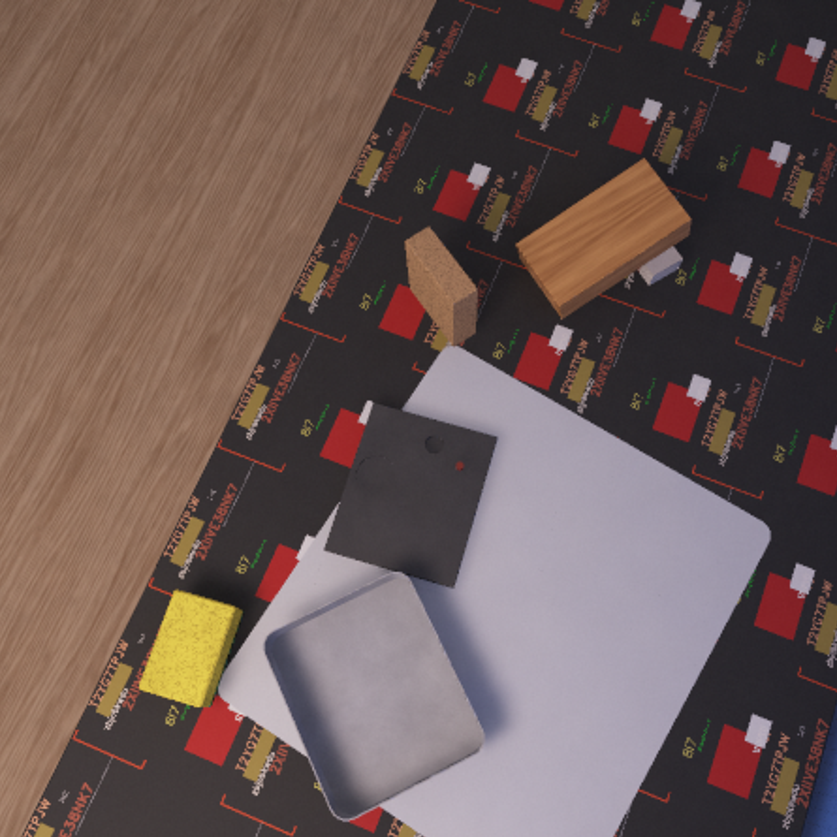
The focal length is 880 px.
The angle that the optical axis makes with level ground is 71°.
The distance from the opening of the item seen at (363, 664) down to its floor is 3.9 cm.
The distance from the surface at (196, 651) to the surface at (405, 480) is 27.4 cm.
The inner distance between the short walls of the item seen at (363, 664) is 19.2 cm.
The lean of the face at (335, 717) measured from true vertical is 90°.
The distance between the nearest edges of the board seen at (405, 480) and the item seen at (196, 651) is 10.4 cm.
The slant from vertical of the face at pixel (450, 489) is 90°.
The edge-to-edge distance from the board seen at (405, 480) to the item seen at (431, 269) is 9.2 cm.
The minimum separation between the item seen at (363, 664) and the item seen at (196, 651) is 3.8 cm.
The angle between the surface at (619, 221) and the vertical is 77°.
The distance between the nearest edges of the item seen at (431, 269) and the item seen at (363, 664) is 26.9 cm.
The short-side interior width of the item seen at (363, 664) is 15.9 cm.
